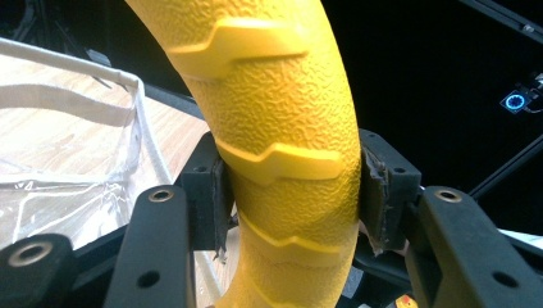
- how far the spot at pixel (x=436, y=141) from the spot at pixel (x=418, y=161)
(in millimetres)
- approx. 127mm
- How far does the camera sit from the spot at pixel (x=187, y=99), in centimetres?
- approx. 155.2cm
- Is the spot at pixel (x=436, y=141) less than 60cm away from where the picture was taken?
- no
